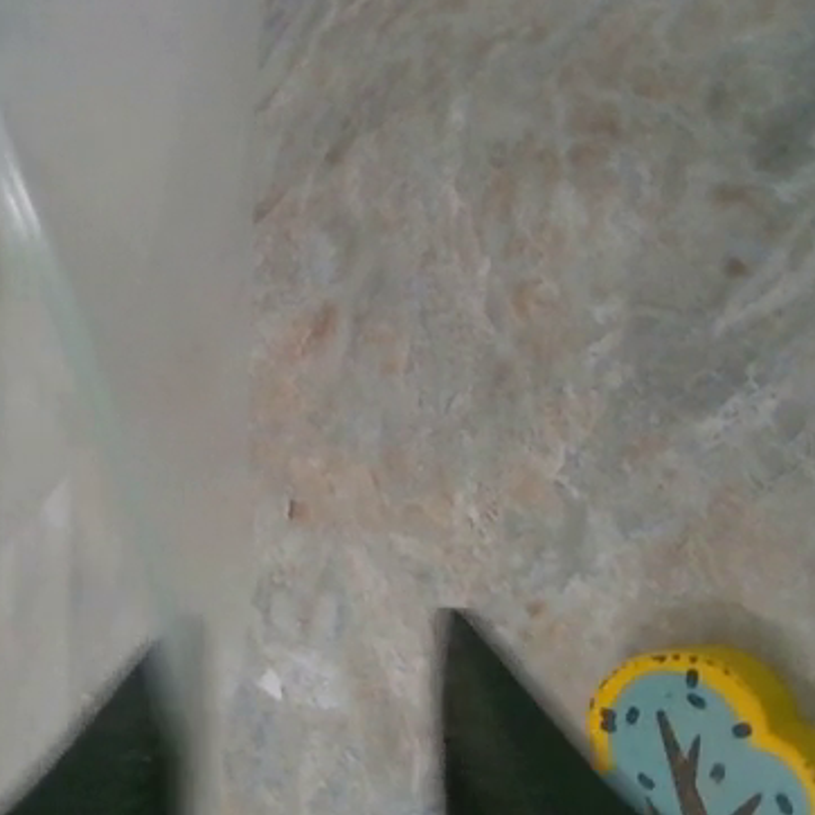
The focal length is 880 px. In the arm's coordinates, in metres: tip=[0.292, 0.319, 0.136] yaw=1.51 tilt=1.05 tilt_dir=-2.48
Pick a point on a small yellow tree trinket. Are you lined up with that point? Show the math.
Small yellow tree trinket: at (721, 755)
Where the gripper would land, going straight down: (794, 617)
Offset right in the picture ≈ -0.012 m
Offset up in the picture ≈ -0.025 m
Picture right, in the arm's axes = (cos(yaw), sin(yaw)) = (cos(1.51), sin(1.51)) = (0.061, 0.998)
Picture up, in the arm's axes = (-sin(yaw), cos(yaw)) = (-0.998, 0.061)
Move = offset right * picture right + offset up * picture up = -0.012 * (0.061, 0.998) + (-0.025) * (-0.998, 0.061) = (0.024, -0.014) m
Target = tip + move = (0.292, 0.319) + (0.024, -0.014) = (0.316, 0.305) m
Length of the move = sqrt(0.024^2 + (-0.014)^2) = 0.028 m
Lined up (within 0.02 m)? 0.028 >= 0.02, so no
